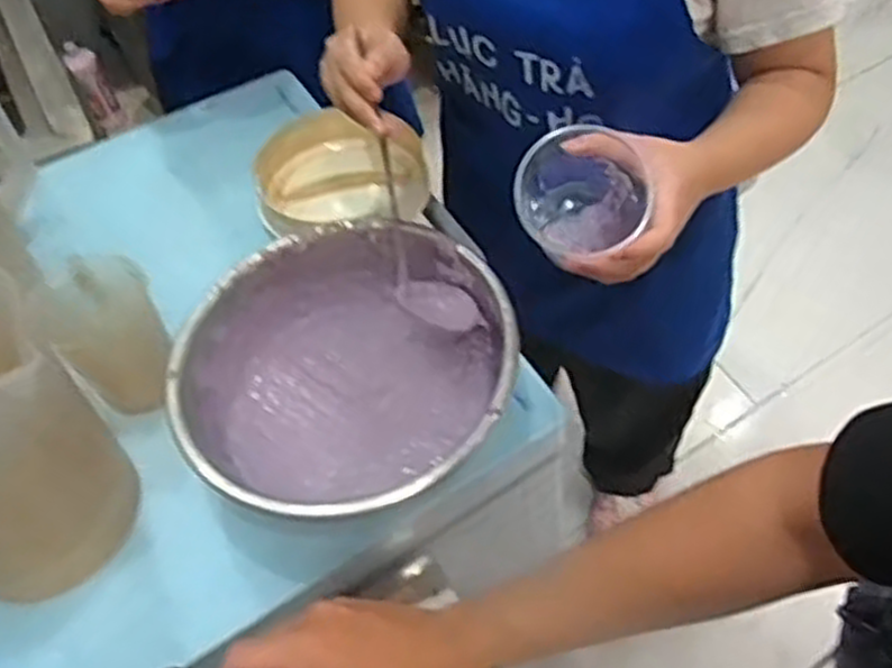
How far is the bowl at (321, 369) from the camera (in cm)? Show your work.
Endpoints: (168, 369), (516, 369)
True size: about 29.4 cm
Size in pixels = 516 - 168 = 348 px
Focal length: about 870 px
Depth = focal length * true size / size in pixels = 870 * 29.4 / 348 = 73.5 cm
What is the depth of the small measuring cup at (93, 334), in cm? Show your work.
Endpoints: (75, 255), (142, 413)
True size: about 15.0 cm
Size in pixels = sqrt((142 - 75)^2 + (413 - 255)^2) = 172 px
Depth = focal length * true size / size in pixels = 870 * 15.0 / 172 = 75.9 cm
